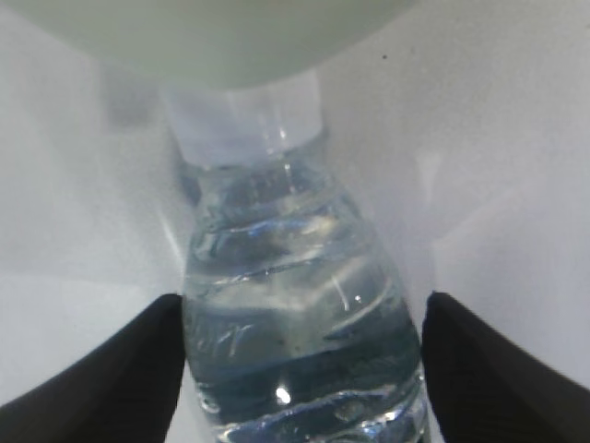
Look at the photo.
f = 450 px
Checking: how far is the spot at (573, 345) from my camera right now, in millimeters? 173 millimeters.
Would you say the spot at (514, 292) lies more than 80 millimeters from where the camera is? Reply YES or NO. YES.
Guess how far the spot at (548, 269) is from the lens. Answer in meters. 0.16 meters.
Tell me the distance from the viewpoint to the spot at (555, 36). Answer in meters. 0.13 meters.
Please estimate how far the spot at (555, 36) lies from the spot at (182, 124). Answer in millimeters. 105 millimeters.
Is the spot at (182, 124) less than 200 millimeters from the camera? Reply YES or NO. YES.
